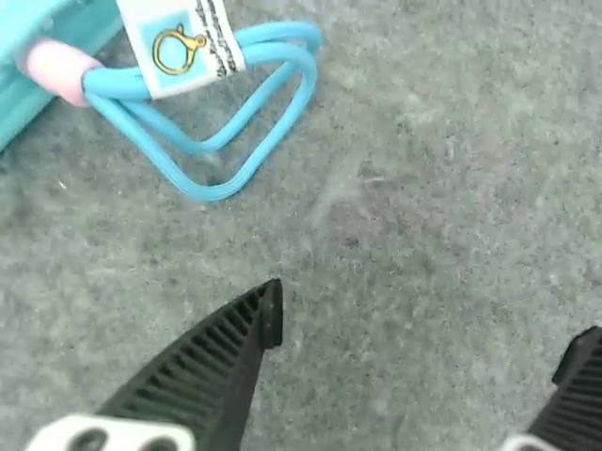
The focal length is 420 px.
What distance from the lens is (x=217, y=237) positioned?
15.5 cm

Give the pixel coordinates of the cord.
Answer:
[241, 119]

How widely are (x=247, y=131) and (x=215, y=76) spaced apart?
42 mm

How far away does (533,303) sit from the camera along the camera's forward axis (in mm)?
178

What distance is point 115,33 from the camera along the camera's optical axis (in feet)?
0.530

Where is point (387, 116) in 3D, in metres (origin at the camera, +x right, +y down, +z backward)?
(0.034, -0.048, -0.185)

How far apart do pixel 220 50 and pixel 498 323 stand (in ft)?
0.477

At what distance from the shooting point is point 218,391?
0.088 m

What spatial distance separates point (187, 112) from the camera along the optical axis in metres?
0.164

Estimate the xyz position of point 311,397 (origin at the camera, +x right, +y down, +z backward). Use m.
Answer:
(0.001, 0.060, -0.149)

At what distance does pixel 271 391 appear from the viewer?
147 mm

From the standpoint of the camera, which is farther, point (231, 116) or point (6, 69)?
point (231, 116)

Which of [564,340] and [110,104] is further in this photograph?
[564,340]

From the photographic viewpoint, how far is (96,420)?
0.074 metres

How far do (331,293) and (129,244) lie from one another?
74 millimetres

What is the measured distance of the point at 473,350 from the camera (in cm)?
16.7

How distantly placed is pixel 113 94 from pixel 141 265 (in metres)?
0.057

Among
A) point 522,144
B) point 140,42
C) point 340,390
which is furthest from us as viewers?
point 522,144
